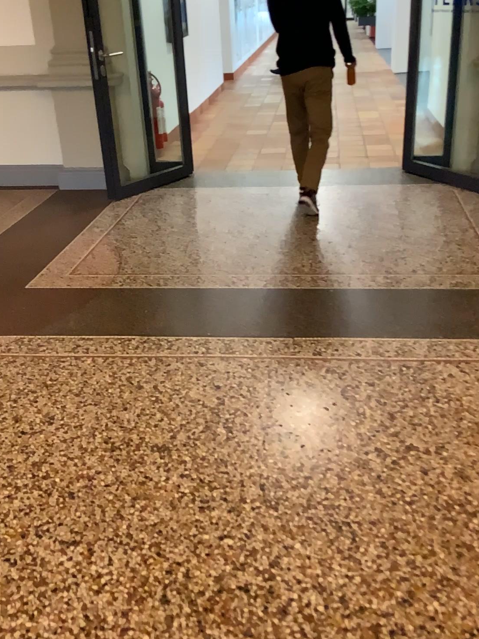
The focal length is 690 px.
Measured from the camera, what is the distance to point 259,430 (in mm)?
2477

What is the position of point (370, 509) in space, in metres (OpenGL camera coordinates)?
(0.39, -0.56, -2.10)

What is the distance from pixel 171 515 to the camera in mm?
2114

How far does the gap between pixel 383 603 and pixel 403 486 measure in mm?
456

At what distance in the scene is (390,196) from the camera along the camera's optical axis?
193 inches

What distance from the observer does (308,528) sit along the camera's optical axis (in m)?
2.04

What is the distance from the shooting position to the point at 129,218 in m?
4.74

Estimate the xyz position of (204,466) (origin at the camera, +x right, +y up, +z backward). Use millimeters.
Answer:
(-116, -484, -2314)

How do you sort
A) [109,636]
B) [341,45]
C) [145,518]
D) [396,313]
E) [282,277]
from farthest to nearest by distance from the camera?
[341,45], [282,277], [396,313], [145,518], [109,636]

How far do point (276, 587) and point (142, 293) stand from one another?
202 centimetres

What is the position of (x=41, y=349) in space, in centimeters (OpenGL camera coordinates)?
(-89, -13, -311)

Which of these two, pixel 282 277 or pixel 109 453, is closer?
pixel 109 453

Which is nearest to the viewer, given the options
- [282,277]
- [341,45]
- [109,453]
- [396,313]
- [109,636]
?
[109,636]

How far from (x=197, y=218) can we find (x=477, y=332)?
2.21 m

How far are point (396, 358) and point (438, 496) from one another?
839mm

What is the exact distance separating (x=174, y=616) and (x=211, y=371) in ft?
3.93

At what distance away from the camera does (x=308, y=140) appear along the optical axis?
459cm

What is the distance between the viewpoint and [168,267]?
392cm

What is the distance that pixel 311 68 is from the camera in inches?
175

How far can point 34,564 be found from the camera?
1960mm

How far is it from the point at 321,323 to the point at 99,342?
1016mm

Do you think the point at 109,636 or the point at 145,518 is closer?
the point at 109,636

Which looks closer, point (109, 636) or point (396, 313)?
point (109, 636)
